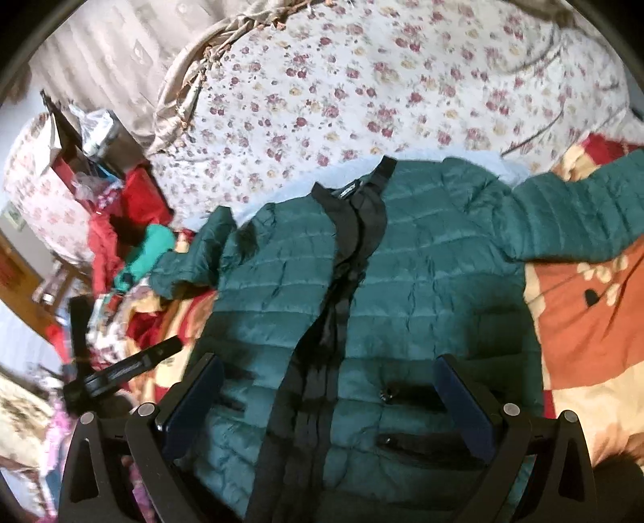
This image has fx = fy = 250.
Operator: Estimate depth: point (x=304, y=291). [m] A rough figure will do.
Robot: 0.34m
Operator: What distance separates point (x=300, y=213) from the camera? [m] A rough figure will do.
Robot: 0.46m
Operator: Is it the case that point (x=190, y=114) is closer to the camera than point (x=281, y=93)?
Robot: No
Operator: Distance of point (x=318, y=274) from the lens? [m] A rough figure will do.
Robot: 0.35m
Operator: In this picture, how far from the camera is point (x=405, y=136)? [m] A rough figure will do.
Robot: 0.41m
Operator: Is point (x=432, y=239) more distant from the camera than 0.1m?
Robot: Yes
